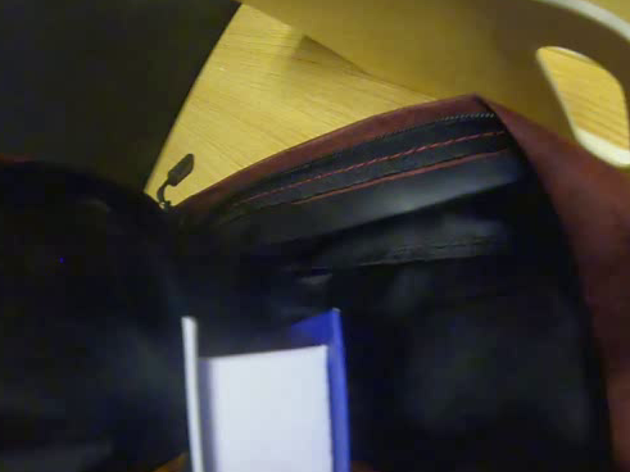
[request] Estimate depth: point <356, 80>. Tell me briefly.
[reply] 0.289 meters.
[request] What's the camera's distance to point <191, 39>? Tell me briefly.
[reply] Estimated at 0.402 meters.
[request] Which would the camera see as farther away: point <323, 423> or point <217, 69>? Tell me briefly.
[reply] It's point <217, 69>.
